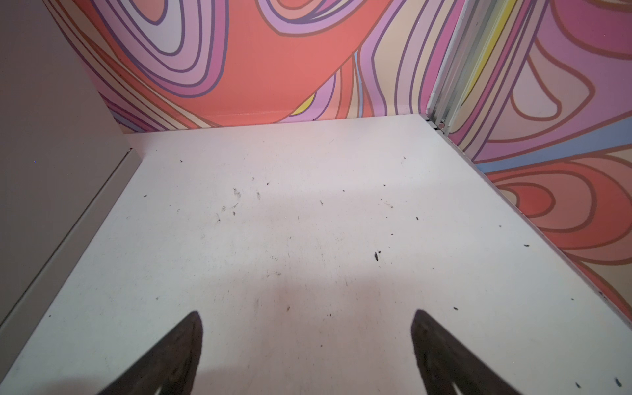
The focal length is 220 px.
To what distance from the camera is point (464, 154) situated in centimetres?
38.9

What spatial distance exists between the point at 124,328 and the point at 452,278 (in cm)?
26.5

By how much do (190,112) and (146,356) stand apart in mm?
402

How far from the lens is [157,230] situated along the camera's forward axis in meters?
0.23

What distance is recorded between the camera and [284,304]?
17.7cm

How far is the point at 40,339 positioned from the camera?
0.534 ft

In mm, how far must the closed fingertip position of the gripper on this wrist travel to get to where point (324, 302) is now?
90

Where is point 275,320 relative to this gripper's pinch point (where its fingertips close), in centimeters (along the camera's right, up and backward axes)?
(-2.0, -3.8, -7.5)

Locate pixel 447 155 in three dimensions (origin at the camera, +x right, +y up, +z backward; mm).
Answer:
(203, 54, -308)

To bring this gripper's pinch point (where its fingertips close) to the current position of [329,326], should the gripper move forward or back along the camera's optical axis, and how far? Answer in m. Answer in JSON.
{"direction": "forward", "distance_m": 0.071}

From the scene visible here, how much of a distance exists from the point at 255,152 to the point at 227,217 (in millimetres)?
117

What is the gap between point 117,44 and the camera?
0.33 m

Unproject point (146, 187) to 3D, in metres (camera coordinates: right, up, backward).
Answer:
(-0.194, 0.011, -0.275)

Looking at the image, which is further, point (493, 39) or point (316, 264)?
point (493, 39)

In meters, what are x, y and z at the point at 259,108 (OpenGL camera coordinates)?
(-0.079, 0.149, -0.400)

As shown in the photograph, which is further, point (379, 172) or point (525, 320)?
point (379, 172)

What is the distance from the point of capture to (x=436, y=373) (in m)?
0.08

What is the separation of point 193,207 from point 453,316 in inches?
10.38

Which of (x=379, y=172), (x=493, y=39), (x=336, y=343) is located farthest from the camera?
(x=493, y=39)

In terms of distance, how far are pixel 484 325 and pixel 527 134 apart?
25.7cm

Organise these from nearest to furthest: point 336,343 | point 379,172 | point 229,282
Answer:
point 336,343 < point 229,282 < point 379,172

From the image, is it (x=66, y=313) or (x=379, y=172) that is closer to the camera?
(x=66, y=313)

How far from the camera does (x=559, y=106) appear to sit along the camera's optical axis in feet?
0.82

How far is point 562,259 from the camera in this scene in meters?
0.20

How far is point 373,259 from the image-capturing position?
0.20 meters

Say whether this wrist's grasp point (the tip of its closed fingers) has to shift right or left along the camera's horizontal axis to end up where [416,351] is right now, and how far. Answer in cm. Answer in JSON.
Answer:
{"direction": "right", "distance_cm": 4.8}

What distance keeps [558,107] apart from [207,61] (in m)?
0.46
